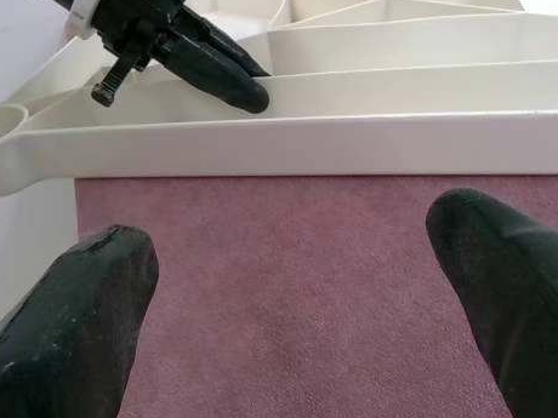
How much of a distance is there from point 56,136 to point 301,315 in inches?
6.77

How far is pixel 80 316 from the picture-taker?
6.4cm

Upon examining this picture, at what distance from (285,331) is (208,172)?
0.103 m

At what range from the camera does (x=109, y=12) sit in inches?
9.83

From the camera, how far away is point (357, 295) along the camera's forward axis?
7.91 inches

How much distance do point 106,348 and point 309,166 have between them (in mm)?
179

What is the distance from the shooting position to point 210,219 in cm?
24.0

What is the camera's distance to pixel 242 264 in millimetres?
216

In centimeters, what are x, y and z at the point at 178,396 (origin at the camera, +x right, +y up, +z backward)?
(-3.6, -6.7, -17.4)

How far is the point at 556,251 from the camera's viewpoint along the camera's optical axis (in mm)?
72

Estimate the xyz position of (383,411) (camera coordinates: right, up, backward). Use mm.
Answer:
(35, -67, -164)

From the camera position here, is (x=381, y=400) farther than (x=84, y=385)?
Yes

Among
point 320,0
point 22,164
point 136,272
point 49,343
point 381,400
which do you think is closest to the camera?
point 49,343

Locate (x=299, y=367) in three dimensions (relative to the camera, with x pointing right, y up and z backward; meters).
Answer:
(0.007, -0.058, -0.179)

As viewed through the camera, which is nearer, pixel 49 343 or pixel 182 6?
pixel 49 343

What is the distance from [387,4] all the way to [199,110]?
0.147 m

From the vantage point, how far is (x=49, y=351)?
5.9 cm

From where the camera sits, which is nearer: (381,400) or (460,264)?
(460,264)

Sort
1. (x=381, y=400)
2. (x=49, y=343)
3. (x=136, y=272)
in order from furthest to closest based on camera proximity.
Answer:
(x=381, y=400) → (x=136, y=272) → (x=49, y=343)

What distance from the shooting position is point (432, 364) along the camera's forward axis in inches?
6.96

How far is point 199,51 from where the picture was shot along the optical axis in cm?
26.7

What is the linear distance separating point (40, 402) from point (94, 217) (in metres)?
0.200

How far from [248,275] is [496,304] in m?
0.143
